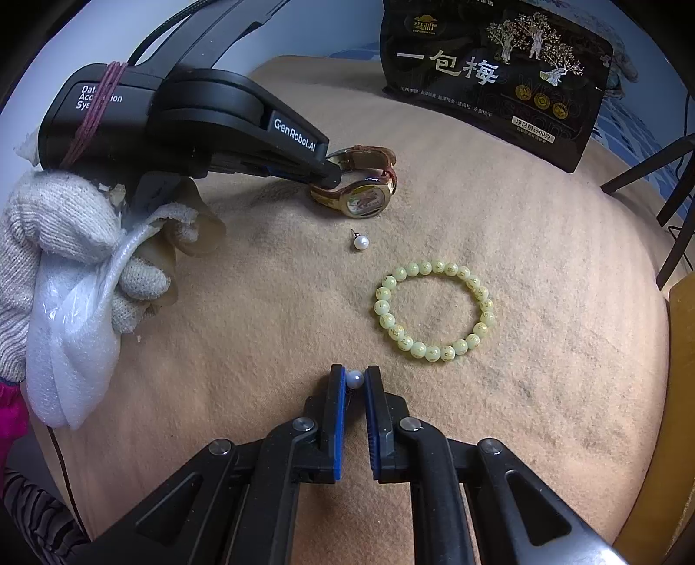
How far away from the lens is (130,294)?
0.262ft

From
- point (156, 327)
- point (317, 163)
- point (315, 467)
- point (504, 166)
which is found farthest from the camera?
point (504, 166)

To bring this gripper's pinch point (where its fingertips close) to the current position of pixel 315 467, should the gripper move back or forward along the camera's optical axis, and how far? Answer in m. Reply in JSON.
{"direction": "back", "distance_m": 0.067}

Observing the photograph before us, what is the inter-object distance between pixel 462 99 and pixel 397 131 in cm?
9.1

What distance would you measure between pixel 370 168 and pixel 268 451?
0.19 metres

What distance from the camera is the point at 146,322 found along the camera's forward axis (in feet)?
0.50

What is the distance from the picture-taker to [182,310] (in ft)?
0.50

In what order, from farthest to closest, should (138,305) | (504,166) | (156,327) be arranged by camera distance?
(504,166) → (156,327) → (138,305)

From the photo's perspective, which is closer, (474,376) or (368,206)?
(474,376)

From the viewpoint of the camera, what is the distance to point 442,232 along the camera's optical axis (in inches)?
6.15

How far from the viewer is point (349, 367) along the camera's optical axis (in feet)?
0.42

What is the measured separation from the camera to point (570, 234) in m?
0.15

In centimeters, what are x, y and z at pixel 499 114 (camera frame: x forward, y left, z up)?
(18.6, -15.0, 18.7)

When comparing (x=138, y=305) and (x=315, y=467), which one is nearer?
(x=315, y=467)

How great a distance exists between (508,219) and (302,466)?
186 millimetres

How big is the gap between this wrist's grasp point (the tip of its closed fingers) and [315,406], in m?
0.04

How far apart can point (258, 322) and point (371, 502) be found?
0.11 m

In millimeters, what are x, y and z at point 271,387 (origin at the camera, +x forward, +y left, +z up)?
(128, 40, -43)

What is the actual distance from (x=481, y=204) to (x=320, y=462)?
18.1 centimetres

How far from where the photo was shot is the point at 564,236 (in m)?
0.15

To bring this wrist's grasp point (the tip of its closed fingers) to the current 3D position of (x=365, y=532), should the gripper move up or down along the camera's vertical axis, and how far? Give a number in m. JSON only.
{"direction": "down", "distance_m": 0.073}

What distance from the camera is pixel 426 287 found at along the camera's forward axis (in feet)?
0.47

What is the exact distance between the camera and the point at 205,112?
53mm

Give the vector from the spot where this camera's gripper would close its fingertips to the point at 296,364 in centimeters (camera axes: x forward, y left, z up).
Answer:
(0.2, 2.8, 0.5)

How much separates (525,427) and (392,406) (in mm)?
81

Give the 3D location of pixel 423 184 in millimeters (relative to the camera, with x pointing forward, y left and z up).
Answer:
(176, -54, 86)
